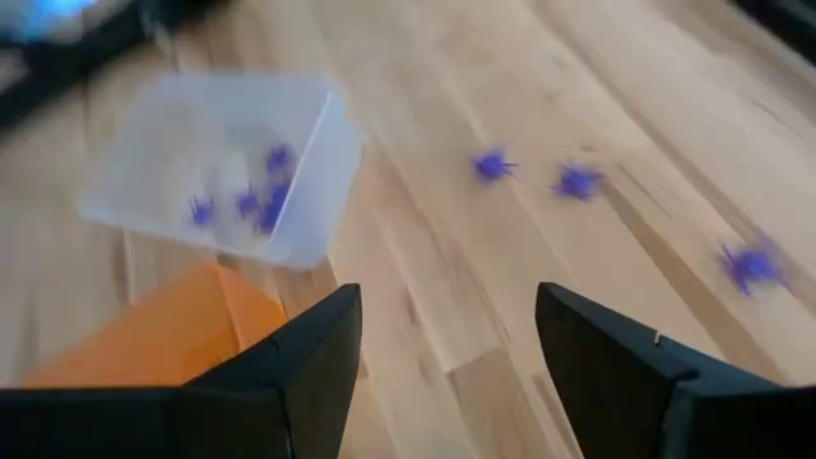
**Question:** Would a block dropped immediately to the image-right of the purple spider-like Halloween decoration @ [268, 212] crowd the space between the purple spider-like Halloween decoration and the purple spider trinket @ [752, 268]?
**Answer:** yes

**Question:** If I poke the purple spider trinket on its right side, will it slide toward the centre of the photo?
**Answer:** yes

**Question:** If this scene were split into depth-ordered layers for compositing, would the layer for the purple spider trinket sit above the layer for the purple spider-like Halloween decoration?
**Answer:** yes

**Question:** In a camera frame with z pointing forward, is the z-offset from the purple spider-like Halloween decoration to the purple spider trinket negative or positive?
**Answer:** negative

